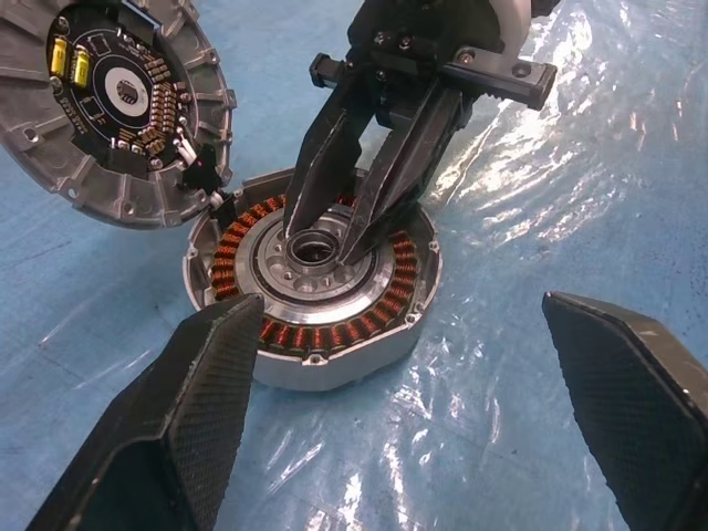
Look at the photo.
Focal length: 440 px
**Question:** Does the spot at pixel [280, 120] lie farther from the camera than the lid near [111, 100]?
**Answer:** yes

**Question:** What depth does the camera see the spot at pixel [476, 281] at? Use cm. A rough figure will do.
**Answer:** approx. 19 cm

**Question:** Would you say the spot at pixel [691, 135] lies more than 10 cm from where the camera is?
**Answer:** yes

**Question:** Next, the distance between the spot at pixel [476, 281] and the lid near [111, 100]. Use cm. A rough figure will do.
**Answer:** approx. 15 cm

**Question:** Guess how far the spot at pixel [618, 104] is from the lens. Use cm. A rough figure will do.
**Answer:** approx. 30 cm

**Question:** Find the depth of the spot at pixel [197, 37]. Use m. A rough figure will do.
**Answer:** approx. 0.17 m

